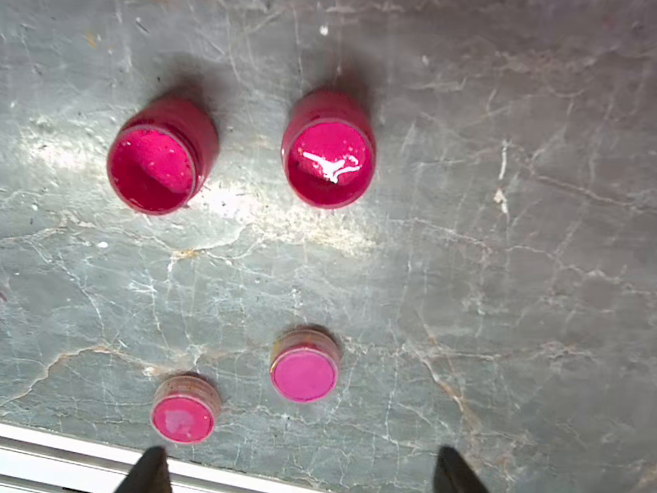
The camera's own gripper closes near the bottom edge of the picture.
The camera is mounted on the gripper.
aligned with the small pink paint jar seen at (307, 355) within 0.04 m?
No
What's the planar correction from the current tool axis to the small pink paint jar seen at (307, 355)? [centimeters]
Aligning the claw with the small pink paint jar seen at (307, 355) in the gripper's own frame takes 0.1 cm left and 6.1 cm down.
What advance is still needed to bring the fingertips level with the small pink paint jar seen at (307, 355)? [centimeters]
Ignoring sideways offset, the small pink paint jar seen at (307, 355) is ahead of the fingertips along the gripper's pointing direction by 10.2 cm.
